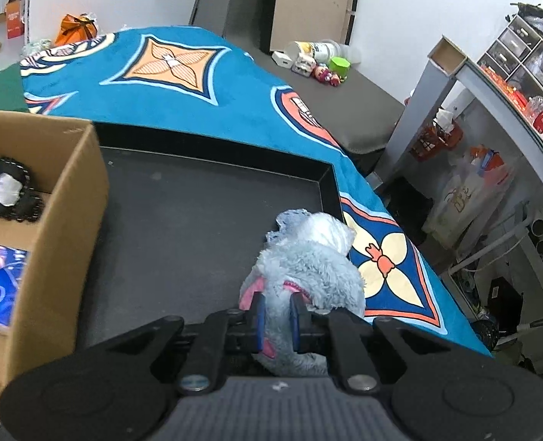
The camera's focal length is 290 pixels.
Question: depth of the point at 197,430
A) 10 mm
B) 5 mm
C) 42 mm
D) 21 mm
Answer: C

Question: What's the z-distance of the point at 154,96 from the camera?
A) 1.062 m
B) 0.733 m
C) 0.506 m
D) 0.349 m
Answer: D

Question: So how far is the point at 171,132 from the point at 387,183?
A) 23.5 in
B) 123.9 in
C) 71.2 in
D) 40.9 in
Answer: A

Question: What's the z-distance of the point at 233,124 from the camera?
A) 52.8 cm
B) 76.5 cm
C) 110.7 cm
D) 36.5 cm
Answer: D

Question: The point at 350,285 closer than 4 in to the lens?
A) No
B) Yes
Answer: A

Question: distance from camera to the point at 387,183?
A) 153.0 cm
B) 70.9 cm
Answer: B

